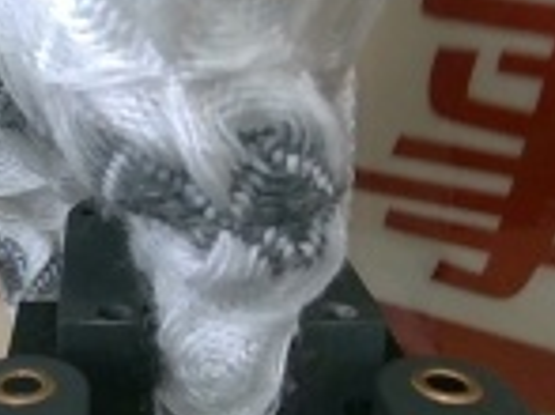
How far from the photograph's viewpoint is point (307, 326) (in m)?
0.08

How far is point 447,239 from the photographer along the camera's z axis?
0.358ft

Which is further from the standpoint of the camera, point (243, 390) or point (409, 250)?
point (409, 250)

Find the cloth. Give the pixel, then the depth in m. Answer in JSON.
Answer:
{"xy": [77, 9], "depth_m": 0.066}

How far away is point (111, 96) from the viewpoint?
6.8 centimetres

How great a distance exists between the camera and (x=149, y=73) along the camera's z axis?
2.66 inches

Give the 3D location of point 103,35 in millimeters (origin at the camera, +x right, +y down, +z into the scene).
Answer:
(-14, -14, 66)

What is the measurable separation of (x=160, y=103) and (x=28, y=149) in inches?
0.87

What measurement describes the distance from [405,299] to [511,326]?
2.4 cm

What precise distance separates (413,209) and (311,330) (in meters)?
0.03

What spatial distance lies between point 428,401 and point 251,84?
0.03 m

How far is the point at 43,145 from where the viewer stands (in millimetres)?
82

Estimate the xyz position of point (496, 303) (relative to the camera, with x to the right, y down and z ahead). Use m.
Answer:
(0.028, 0.013, 0.115)

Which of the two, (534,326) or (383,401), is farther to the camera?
(534,326)

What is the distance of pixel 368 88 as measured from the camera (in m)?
0.10

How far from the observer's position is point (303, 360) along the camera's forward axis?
78mm

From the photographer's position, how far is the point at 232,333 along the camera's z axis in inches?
3.03
